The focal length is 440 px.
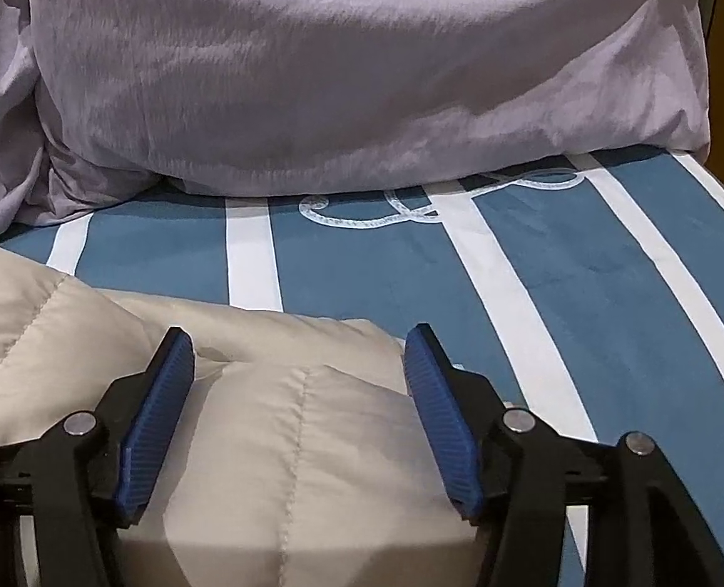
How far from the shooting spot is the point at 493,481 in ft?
0.233

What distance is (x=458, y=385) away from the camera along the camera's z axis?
0.311 ft

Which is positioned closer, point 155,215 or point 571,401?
point 571,401

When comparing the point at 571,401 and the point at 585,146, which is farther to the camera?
the point at 585,146

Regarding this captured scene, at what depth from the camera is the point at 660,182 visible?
11.64 inches

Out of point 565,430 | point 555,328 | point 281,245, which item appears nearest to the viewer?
point 565,430

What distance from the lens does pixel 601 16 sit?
23.2 cm

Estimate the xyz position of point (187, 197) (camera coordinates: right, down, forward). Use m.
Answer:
(-0.121, -0.065, 0.282)

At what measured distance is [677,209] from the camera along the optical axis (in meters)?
0.276

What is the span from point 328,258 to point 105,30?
0.592 ft

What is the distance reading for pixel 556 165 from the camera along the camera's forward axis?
0.304m

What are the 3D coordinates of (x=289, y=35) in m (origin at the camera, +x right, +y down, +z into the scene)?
(-0.033, -0.125, 0.185)

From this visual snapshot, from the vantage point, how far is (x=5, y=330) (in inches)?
3.59

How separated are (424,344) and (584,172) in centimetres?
26.6

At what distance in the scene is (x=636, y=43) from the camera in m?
0.255

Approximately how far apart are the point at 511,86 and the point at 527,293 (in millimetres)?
128

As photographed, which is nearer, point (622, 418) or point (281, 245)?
point (622, 418)

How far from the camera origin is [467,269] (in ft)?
0.799

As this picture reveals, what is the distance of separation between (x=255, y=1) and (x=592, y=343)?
0.243 meters

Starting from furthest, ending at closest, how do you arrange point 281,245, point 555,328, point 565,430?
1. point 281,245
2. point 555,328
3. point 565,430

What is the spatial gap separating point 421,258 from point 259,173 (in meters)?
0.109

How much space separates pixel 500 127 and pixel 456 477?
0.771 ft

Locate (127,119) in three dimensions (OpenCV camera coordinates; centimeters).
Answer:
(-13.4, -9.8, 21.1)
